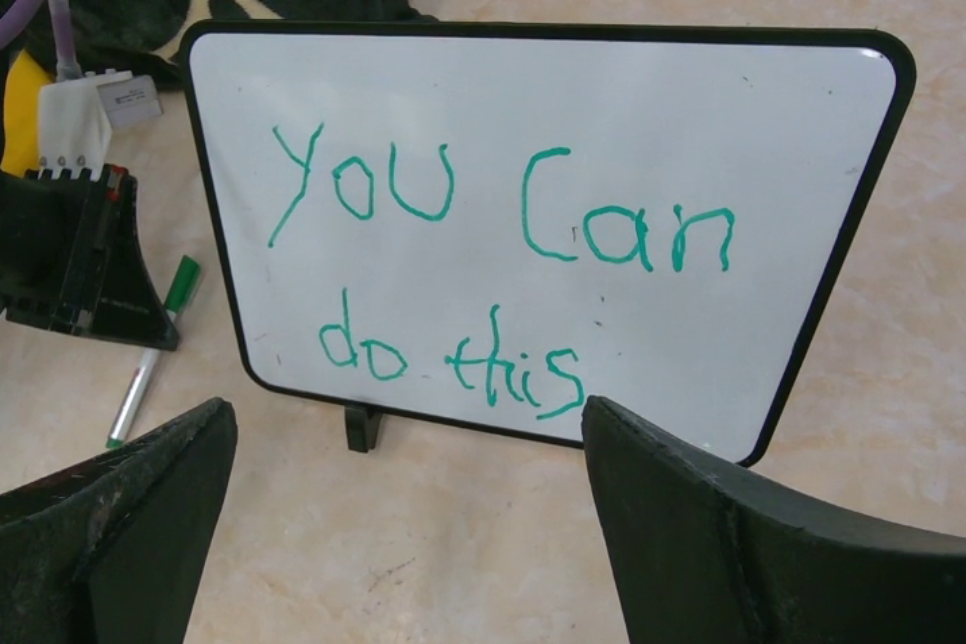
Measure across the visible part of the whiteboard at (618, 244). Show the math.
Physical size ~ 29.9 cm
Endpoints: (217, 237), (848, 248)
Size in pixels = sqrt((848 - 217)**2 + (248 - 237)**2) = 631 px
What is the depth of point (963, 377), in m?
0.341
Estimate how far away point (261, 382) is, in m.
0.371
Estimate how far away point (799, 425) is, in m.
0.342
